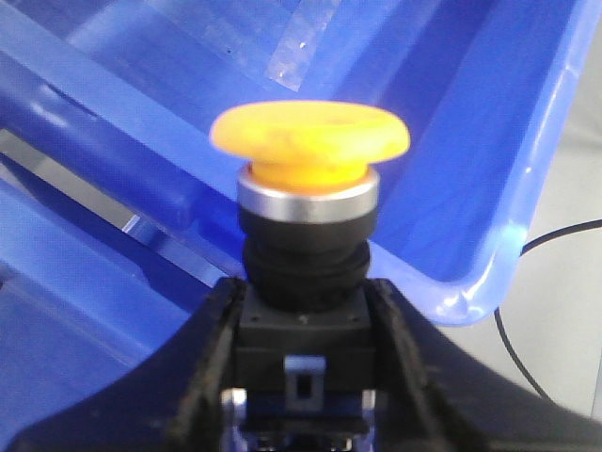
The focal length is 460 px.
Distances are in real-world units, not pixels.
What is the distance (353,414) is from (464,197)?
0.139m

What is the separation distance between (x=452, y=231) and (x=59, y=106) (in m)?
0.163

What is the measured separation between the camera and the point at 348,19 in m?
0.417

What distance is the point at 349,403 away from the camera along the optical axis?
10.4cm

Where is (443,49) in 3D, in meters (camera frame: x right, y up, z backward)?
(0.133, 0.146, -0.434)

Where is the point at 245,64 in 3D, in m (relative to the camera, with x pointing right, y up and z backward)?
(-0.044, 0.110, -0.362)

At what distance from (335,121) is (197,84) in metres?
0.267

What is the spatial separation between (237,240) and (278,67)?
22.0cm

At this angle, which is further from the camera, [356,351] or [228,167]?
[228,167]

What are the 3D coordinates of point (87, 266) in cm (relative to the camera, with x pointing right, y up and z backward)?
(-6.2, -1.8, -13.6)

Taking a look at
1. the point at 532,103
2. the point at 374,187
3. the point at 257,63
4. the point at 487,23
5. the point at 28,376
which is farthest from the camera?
the point at 487,23

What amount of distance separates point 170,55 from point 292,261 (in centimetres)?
28.2

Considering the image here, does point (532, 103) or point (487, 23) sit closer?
point (532, 103)

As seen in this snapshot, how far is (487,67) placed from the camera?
0.333 meters

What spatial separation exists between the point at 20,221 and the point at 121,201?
0.169ft

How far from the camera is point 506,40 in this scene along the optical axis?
12.95 inches

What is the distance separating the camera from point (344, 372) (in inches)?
3.99

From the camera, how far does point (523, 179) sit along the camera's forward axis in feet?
0.612

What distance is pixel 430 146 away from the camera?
0.345m

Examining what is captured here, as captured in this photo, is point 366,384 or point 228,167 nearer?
point 366,384

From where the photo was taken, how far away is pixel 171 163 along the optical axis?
0.498 ft

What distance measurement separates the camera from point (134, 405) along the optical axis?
2.54 inches

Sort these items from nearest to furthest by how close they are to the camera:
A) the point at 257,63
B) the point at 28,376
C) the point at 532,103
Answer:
the point at 532,103, the point at 28,376, the point at 257,63
